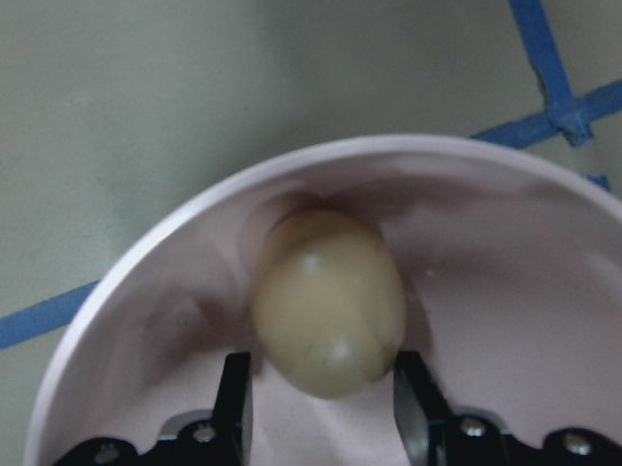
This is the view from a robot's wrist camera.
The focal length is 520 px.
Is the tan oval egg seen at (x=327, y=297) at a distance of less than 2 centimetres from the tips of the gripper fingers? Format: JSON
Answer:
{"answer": false}
